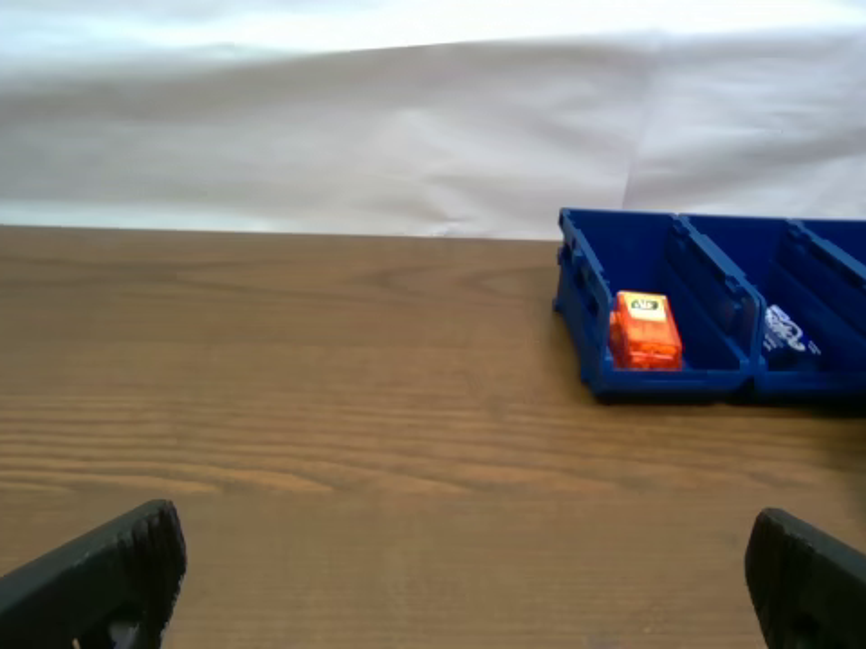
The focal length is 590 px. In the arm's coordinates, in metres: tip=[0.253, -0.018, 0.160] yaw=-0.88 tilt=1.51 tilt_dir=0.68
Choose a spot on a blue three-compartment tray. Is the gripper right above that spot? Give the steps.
Blue three-compartment tray: pixel (852, 273)
Going straight down, the gripper lands: below the picture
Gap right in the picture ≈ 0.267 m
Gap up in the picture ≈ 0.323 m
Picture right, in the arm's axes = (cos(yaw), sin(yaw)) = (cos(-0.88), sin(-0.88)) = (0.637, -0.771)
Picture up, in the arm's axes = (-sin(yaw), cos(yaw)) = (0.771, 0.637)
Move = gap right * picture right + gap up * picture up = 0.267 * (0.637, -0.771) + 0.323 * (0.771, 0.637) = (0.419, 0.000) m
Target = tip + move = (0.253, -0.018) + (0.419, 0.000) = (0.672, -0.018) m
Length of the move = sqrt(0.419^2 + 0.000^2) = 0.419 m
Lined up (within 0.02 m)? 0.419 >= 0.02, so no
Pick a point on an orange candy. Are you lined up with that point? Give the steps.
Orange candy: pixel (643, 330)
Going straight down, the gripper lands: below the picture
Gap right in the picture ≈ 0.118 m
Gap up in the picture ≈ 0.280 m
Picture right, in the arm's axes = (cos(yaw), sin(yaw)) = (cos(-0.88), sin(-0.88)) = (0.637, -0.771)
Picture up, in the arm's axes = (-sin(yaw), cos(yaw)) = (0.771, 0.637)
Move = gap right * picture right + gap up * picture up = 0.118 * (0.637, -0.771) + 0.280 * (0.771, 0.637) = (0.291, 0.087) m
Target = tip + move = (0.253, -0.018) + (0.291, 0.087) = (0.544, 0.069) m
Length of the move = sqrt(0.291^2 + 0.087^2) = 0.304 m
Lined up (within 0.02 m)? 0.304 >= 0.02, so no
